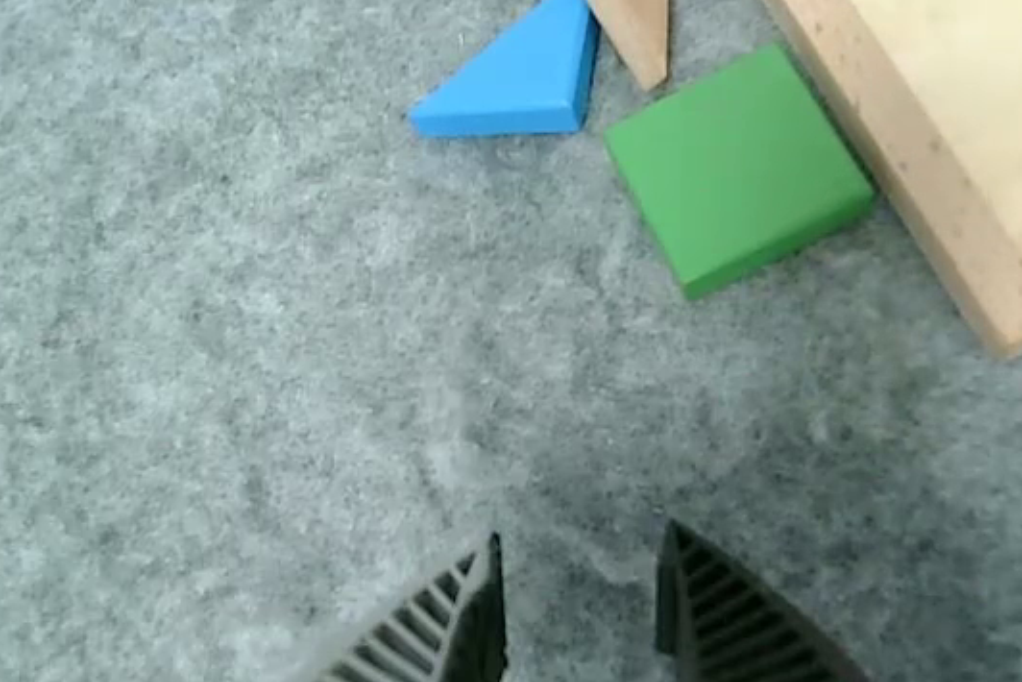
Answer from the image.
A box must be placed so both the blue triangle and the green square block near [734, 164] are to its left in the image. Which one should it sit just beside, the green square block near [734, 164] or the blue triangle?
the green square block
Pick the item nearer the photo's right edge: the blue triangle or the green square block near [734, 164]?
the green square block
